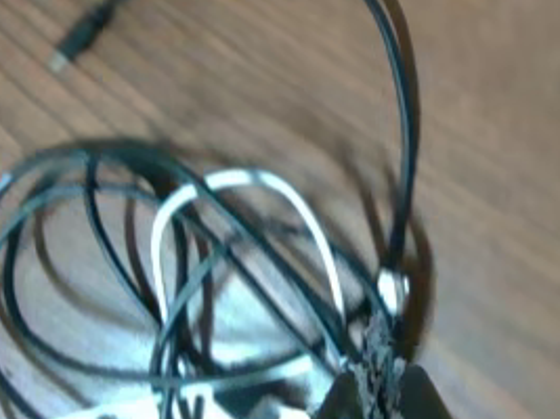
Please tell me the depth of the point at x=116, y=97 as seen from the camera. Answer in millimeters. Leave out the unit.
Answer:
305
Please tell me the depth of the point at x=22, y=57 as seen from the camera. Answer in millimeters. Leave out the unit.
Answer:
319
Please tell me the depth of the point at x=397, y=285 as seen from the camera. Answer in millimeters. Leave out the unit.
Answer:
267
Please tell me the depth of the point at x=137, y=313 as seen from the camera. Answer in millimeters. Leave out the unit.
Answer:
305
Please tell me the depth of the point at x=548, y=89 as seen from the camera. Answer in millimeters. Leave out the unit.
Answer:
249
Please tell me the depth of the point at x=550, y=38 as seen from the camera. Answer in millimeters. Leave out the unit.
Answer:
248
